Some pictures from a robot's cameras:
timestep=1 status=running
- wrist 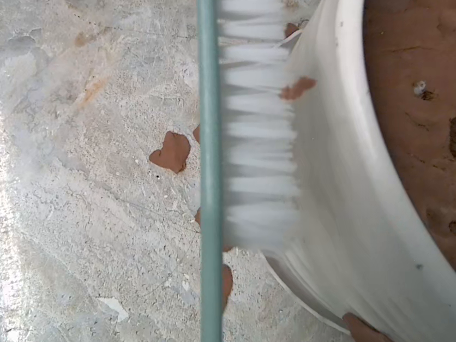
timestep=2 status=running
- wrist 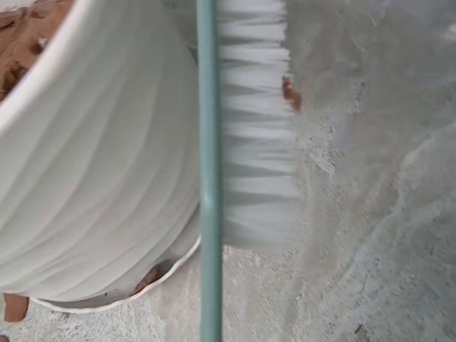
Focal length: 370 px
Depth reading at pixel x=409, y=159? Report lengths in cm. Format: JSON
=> {"result_cm": 23.2}
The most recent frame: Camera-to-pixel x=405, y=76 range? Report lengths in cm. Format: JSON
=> {"result_cm": 24.2}
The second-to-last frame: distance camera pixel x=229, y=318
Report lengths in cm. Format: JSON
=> {"result_cm": 26.4}
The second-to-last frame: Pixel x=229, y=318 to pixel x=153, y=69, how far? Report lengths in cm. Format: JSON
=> {"result_cm": 17.0}
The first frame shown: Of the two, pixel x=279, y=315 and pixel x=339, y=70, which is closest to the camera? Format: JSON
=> {"result": "pixel x=339, y=70"}
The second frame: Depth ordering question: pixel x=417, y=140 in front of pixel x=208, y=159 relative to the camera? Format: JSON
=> {"result": false}
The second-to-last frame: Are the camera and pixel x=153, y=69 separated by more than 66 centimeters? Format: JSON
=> {"result": false}
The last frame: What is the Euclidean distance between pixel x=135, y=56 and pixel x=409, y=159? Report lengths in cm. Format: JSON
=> {"result_cm": 17.7}
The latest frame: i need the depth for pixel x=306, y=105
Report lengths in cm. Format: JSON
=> {"result_cm": 25.6}
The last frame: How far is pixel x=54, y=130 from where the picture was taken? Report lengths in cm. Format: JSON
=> {"result_cm": 11.7}
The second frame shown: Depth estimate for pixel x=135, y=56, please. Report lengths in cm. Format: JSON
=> {"result_cm": 13.2}
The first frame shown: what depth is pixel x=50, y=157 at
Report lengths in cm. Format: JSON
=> {"result_cm": 25.1}
